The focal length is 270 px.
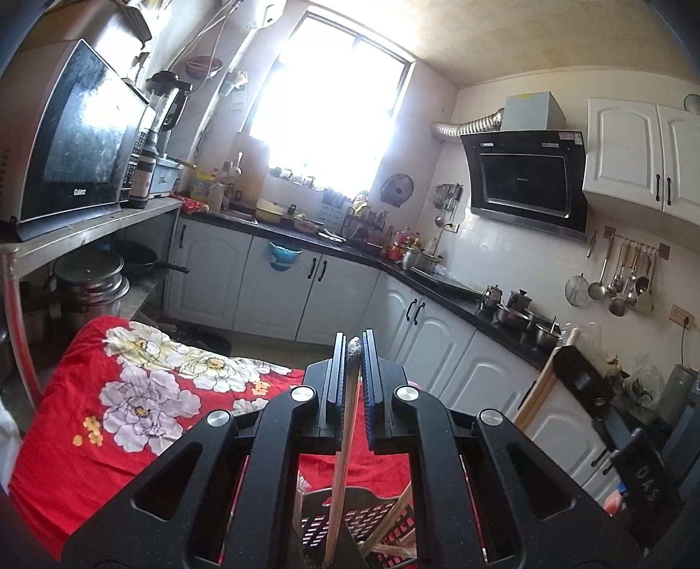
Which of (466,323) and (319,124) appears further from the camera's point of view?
(319,124)

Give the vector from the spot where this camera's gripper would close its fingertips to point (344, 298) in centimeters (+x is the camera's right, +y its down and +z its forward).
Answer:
(-3.3, 8.2, 157.2)

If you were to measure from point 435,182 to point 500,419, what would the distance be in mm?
2486

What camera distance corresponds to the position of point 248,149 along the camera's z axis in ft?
5.481

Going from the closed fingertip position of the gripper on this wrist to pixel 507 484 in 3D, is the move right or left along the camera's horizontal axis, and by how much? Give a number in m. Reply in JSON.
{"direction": "right", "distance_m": 0.036}

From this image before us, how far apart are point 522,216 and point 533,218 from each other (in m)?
0.087

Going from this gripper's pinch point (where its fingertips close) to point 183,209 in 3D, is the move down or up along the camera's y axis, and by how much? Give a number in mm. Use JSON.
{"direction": "up", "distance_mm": 386}

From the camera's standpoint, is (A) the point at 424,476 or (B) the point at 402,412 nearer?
(A) the point at 424,476

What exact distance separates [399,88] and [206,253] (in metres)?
2.184

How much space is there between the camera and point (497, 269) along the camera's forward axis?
1.557 m

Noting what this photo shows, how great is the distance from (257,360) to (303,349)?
1.197m

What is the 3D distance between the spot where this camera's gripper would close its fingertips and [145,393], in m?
0.379

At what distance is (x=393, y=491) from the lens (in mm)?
307

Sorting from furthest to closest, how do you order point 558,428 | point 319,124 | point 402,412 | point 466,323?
point 319,124, point 466,323, point 558,428, point 402,412

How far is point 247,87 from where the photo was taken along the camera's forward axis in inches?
58.96

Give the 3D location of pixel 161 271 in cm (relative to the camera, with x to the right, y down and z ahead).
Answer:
(-91.7, -4.0, 108.3)

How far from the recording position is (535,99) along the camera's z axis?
3.434 feet

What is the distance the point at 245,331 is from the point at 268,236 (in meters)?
0.600

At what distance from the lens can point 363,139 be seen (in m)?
2.048

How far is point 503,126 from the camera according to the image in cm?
127.8

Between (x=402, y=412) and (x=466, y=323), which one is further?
(x=466, y=323)

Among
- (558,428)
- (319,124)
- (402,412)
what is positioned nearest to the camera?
(402,412)

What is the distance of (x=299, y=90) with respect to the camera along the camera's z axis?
1750 mm

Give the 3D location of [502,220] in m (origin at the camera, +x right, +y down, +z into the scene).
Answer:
(1.022, -0.393, 1.565)

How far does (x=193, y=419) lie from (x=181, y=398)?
40 mm

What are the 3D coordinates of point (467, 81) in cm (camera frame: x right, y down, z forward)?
(115.7, -194.4, 192.1)

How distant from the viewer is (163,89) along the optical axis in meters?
0.525
